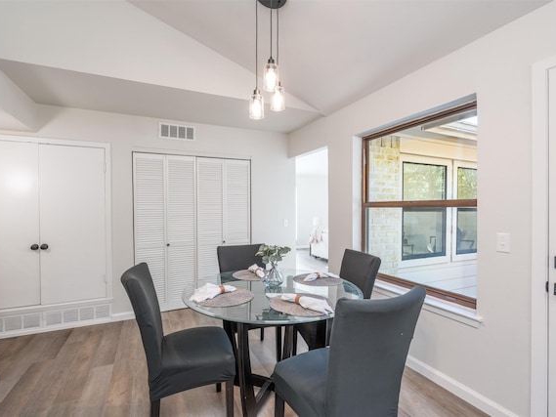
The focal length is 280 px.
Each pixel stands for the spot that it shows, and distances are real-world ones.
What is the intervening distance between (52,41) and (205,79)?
4.04 feet

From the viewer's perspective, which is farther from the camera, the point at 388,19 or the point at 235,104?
the point at 235,104

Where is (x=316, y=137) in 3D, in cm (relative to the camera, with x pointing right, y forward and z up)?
(48, 359, 92)

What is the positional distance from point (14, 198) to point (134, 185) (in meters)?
1.14

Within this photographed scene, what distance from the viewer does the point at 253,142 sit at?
4.02 meters

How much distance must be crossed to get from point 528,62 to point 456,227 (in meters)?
1.14

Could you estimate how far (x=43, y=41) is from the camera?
2.15 m

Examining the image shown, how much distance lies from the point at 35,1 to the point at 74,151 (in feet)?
4.62

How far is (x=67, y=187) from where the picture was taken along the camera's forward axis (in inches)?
119

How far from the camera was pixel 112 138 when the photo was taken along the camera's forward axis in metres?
3.24

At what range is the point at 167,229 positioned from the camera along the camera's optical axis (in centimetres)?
352

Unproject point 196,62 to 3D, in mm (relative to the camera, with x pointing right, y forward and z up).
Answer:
(-804, 2708, 1433)

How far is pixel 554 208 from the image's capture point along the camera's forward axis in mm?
1534

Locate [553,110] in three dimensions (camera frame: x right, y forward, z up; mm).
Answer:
(1473, 1536, 524)

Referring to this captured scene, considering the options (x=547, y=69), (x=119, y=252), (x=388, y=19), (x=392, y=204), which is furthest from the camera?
(x=119, y=252)

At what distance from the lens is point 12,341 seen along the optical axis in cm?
270

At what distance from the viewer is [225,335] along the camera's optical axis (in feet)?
6.06

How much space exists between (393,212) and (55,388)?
10.4 feet

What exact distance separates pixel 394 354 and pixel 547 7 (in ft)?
6.52

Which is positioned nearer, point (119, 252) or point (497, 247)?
point (497, 247)

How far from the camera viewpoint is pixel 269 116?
3.43m

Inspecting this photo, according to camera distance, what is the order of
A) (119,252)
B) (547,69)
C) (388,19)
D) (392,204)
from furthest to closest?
1. (119,252)
2. (392,204)
3. (388,19)
4. (547,69)
